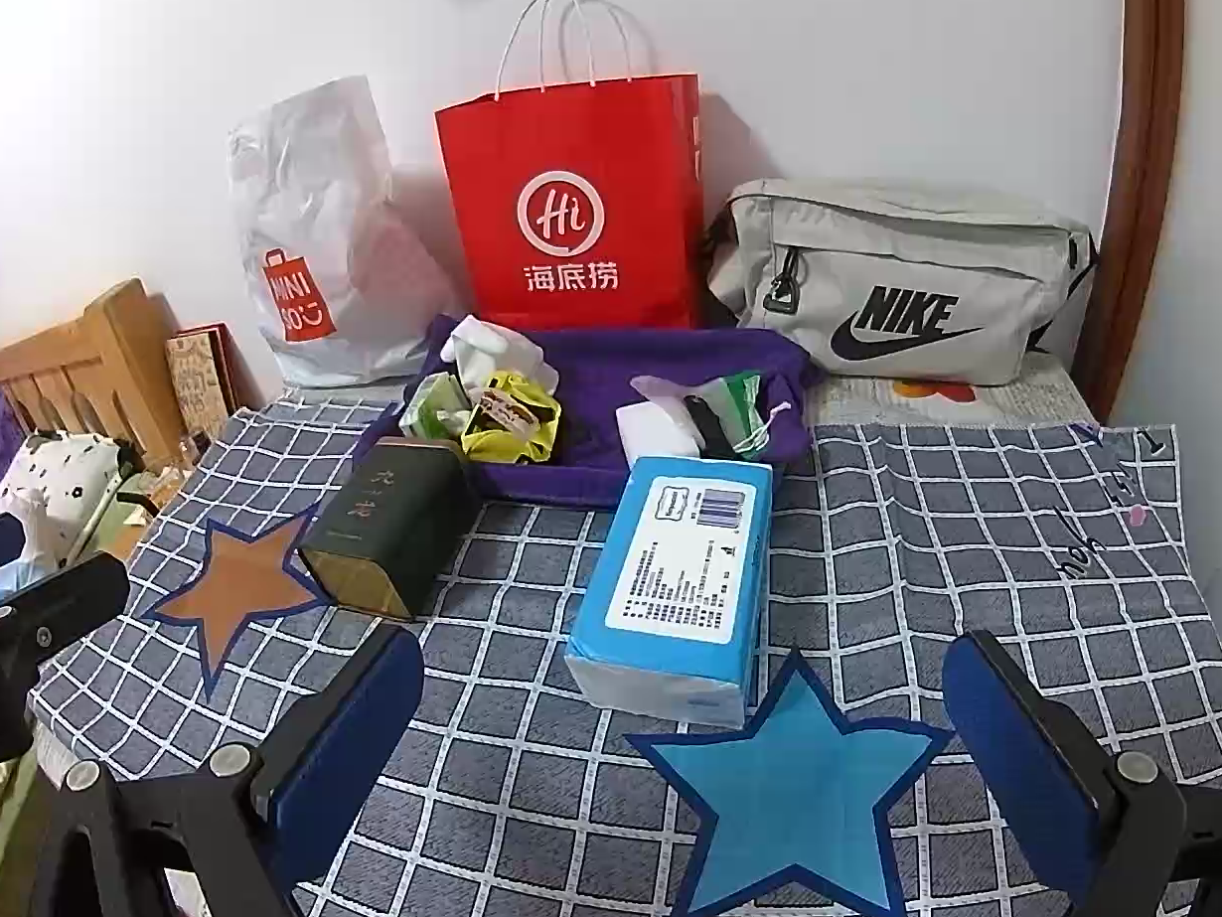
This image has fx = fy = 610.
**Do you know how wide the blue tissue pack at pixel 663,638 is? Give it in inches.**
~3.7in

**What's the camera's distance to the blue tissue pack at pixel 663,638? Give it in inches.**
~11.5in

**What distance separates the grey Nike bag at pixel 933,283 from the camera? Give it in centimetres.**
~50.6cm

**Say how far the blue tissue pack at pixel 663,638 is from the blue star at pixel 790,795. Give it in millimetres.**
~105mm

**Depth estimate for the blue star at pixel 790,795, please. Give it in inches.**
~10.6in

